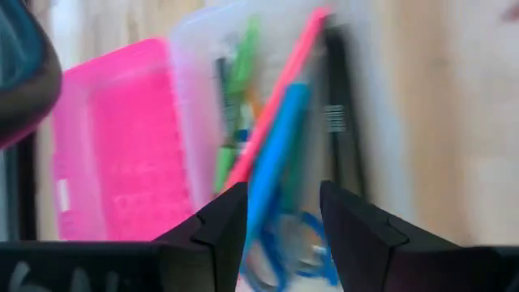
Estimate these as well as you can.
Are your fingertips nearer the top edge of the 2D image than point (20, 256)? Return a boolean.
True

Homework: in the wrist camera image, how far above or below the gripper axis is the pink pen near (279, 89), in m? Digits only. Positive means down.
-0.032

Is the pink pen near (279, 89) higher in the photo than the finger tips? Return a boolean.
True

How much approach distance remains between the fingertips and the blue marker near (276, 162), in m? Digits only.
0.068

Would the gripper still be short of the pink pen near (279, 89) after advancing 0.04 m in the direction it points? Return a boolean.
True

